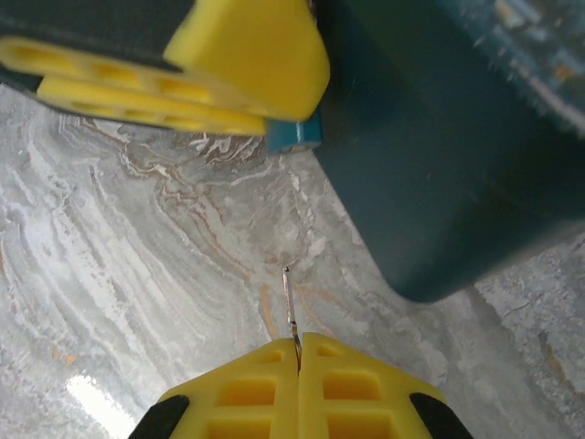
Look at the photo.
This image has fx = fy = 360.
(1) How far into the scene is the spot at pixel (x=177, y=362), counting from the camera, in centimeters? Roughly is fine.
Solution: 14
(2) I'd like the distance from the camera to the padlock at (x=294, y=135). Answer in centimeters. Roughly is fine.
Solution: 9
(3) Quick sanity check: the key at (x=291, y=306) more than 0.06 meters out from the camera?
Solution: Yes
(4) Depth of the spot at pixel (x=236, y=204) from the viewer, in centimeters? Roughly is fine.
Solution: 16
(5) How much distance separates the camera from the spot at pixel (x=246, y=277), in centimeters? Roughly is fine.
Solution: 15
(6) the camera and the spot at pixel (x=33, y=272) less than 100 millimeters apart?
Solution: No
